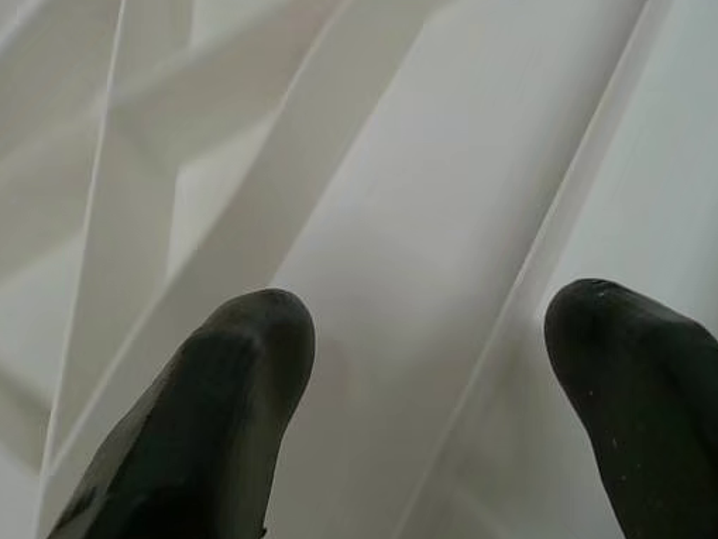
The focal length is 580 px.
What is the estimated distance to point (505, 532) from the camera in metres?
0.10

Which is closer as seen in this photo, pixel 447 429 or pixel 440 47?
pixel 447 429

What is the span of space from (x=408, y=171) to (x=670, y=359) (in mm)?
92

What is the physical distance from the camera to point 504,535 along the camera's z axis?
0.10 metres

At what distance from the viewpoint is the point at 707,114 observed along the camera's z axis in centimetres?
13.2

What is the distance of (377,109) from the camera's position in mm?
158

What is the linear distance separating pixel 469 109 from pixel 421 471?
0.09 metres

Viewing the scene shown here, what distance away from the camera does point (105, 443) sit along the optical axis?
0.220 ft

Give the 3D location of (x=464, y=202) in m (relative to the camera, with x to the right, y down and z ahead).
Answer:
(0.026, -0.016, 0.139)

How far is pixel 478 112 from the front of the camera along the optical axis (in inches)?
5.88

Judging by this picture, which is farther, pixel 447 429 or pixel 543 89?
pixel 543 89

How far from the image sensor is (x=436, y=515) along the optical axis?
0.328 feet

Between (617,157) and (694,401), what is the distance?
0.283ft

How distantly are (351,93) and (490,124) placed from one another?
0.04m

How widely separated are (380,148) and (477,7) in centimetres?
5.3

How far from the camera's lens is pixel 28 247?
15.9cm

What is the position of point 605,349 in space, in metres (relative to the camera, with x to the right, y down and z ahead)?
(0.035, 0.011, 0.081)

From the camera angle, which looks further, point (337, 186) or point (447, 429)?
point (337, 186)

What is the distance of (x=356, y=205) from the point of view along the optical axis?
0.15m

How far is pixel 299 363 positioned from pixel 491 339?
46 millimetres

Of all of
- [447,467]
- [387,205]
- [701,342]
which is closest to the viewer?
[701,342]

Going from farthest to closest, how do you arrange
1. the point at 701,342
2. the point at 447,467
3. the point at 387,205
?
the point at 387,205, the point at 447,467, the point at 701,342

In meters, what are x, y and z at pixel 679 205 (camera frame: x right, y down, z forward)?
(0.071, -0.014, 0.125)
